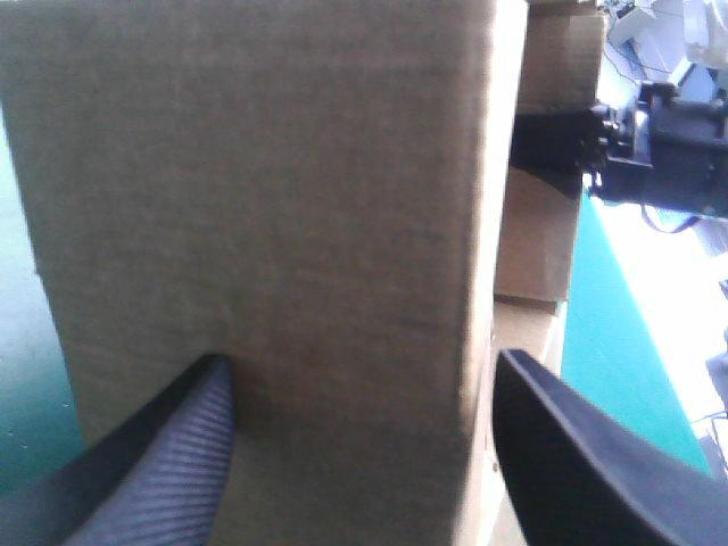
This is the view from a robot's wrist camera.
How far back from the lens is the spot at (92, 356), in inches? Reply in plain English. From the viewpoint of this photo, the spot at (92, 356) is 5.2 inches away.
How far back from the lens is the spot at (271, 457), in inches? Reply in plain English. From the viewpoint of this photo, the spot at (271, 457) is 4.7 inches away.
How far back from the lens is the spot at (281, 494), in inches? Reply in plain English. From the viewpoint of this photo, the spot at (281, 494) is 4.8 inches away.
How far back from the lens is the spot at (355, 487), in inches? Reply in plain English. From the viewpoint of this photo, the spot at (355, 487) is 4.5 inches away.
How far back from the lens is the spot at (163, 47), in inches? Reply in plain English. From the viewpoint of this photo, the spot at (163, 47) is 3.9 inches away.
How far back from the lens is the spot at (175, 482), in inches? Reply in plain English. From the viewpoint of this photo, the spot at (175, 482) is 3.4 inches away.
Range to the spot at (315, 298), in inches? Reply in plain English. Seen from the camera, the spot at (315, 298) lies at a depth of 4.1 inches.
